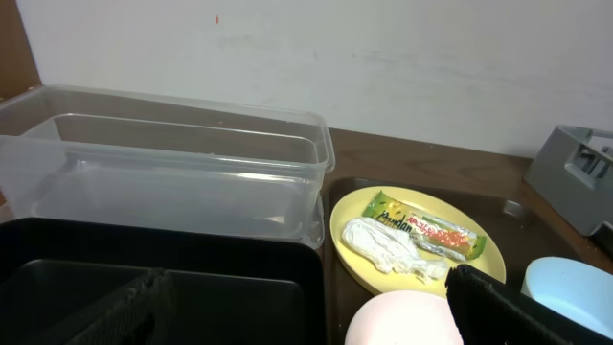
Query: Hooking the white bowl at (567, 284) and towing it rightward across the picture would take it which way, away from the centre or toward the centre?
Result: Away from the centre.
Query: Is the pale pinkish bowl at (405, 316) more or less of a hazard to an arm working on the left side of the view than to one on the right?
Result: Less.
